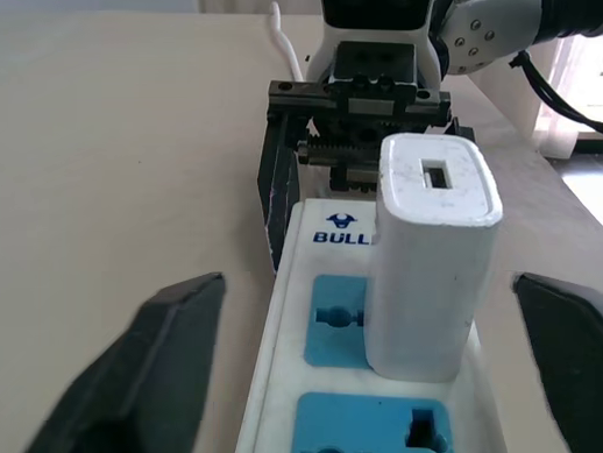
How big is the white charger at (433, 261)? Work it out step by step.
Physical span: about 6.6 cm
Endpoints: (421, 380), (446, 136)
Span in pixels = sqrt((446 - 421)^2 + (380 - 136)^2) = 245 px
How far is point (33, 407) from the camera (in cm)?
14.4
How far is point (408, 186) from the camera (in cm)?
10.7
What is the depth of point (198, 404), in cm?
8.7
